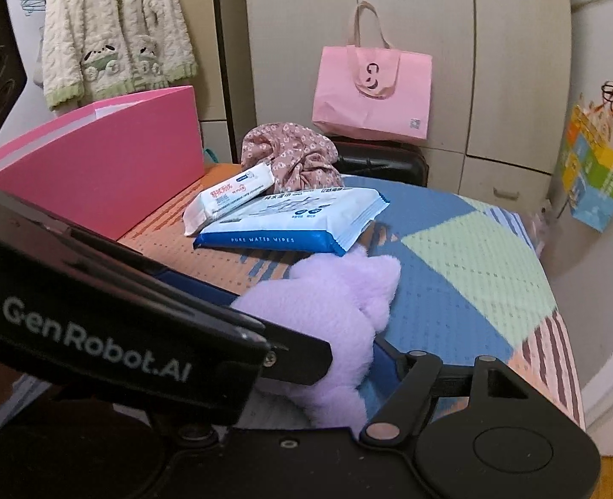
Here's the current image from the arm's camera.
Q: Check if the purple plush toy at (328, 305) is closer to camera than the pink tote bag at (372, 96). (yes/no)
A: yes
Q: Looking at this photo, what's the depth of the pink box at (102, 173), in millimeters?
A: about 220 mm
Q: Give me the range from the camera to the black case at (383, 164). Use millimeters.
A: about 784 mm
Q: How far does the spot at (281, 415) lie from the point of view of this shot, in millimeters?
A: about 129 mm
